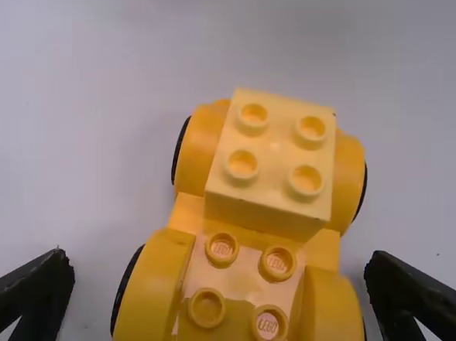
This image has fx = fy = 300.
### In the camera frame, which vertical direction should the end effector take to move away from the light yellow block seen at (x=275, y=151): up or down?
down

### Assuming the gripper does not move, does the light yellow block seen at (x=275, y=151) need to slide leftward to line up with it? (yes/no)
yes

### What 3D move in camera directions (left/right, up/down, forward/back) takes the light yellow block seen at (x=275, y=151) to the position of the car seen at (x=231, y=232)? Measure in millimetres.
left by 11 mm, then down by 23 mm, then forward by 6 mm

